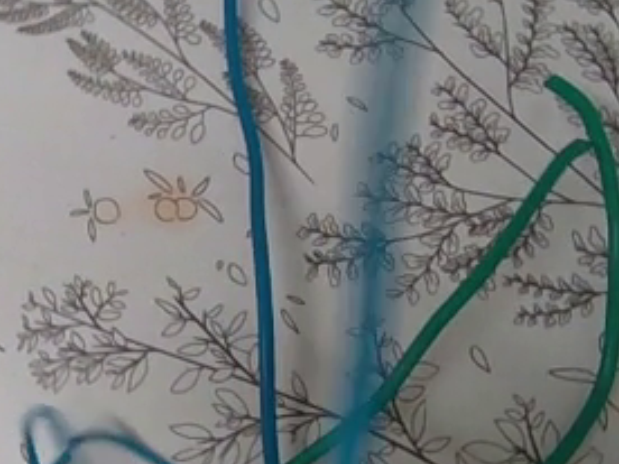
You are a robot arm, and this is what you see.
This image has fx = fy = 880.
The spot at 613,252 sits 0.186 m from the camera.
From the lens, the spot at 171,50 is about 0.192 m away.
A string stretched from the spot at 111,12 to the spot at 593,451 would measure 0.135 m.
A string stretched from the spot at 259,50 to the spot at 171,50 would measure 0.019 m.
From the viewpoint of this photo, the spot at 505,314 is 0.181 m away.
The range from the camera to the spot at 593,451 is 0.175 m.
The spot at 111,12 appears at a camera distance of 0.194 m.
